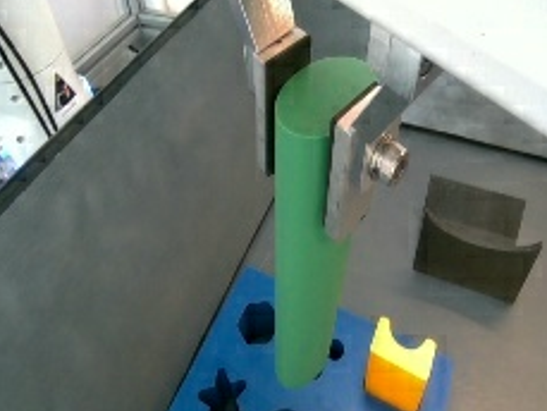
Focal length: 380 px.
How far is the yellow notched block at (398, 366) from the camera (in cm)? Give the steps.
True span ≈ 4.9 cm
Edge pixels: (368, 355), (428, 377)
Span in pixels = sqrt((428 - 368)^2 + (377 - 355)^2) = 64 px
Depth = focal length * true span / span in pixels = 380 * 4.9 / 64 = 29.1 cm
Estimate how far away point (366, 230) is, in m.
0.516
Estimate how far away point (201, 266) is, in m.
0.451
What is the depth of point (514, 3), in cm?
6.3
